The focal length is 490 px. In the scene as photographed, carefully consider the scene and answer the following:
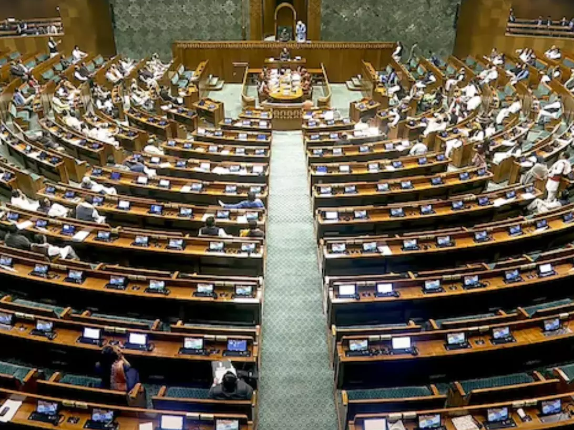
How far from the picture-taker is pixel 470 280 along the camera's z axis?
7.15 meters

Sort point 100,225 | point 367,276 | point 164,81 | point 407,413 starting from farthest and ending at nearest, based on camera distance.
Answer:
1. point 164,81
2. point 100,225
3. point 367,276
4. point 407,413

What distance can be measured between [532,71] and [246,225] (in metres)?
13.8

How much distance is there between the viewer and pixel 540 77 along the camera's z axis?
17073 mm

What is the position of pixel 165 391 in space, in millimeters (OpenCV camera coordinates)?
(-1473, 2138, 5891)

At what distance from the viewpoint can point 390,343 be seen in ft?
20.3

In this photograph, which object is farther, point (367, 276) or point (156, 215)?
point (156, 215)

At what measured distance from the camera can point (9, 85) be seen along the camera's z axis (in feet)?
51.7

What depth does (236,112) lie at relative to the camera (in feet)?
57.7

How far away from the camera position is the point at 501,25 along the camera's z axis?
68.1 ft

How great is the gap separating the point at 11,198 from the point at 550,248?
1063 centimetres

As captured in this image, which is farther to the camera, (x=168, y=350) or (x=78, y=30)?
(x=78, y=30)

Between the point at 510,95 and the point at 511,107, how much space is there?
2.51 meters

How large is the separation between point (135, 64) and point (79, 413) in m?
17.6

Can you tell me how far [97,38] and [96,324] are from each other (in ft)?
61.7

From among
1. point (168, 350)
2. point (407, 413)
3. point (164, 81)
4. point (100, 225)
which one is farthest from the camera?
point (164, 81)

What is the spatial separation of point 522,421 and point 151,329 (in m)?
4.60

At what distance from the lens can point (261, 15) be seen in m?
20.9

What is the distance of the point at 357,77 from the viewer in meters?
21.0

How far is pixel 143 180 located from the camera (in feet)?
34.2

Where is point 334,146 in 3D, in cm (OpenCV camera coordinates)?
(121, -175, 1251)

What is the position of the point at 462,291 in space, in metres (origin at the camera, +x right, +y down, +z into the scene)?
(2.53, 1.10, 7.06)

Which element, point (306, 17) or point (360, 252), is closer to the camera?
point (360, 252)
